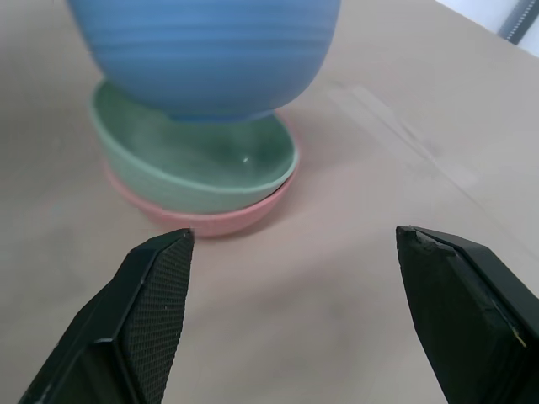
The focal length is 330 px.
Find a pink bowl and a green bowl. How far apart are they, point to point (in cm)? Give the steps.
Pink bowl: at (221, 220), depth ≈ 19.7 cm
Green bowl: at (161, 172), depth ≈ 17.0 cm
Gap in the image plane ≈ 3.8 cm
Depth gap = 19.7 - 17.0 = 2.7 cm
Straight-line distance = sqrt(gap in the image plane^2 + depth gap^2) = sqrt(3.8^2 + 2.7^2) = 4.7 cm
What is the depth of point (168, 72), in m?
0.150
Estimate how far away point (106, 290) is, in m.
0.066
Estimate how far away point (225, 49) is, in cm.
14.5
